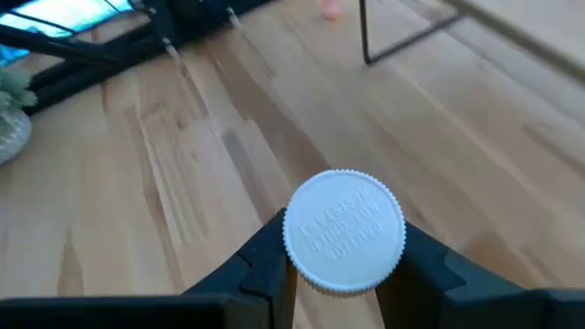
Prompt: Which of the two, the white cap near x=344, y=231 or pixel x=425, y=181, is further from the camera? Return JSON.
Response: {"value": "pixel x=425, y=181"}

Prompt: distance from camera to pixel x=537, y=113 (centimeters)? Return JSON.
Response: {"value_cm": 34}

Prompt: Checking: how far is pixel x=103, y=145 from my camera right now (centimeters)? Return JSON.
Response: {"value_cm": 46}

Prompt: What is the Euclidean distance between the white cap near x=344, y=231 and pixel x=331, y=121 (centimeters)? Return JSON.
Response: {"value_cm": 33}

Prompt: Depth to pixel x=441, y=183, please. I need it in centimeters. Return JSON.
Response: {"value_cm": 33}

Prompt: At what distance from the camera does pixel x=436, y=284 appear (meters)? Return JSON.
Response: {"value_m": 0.06}

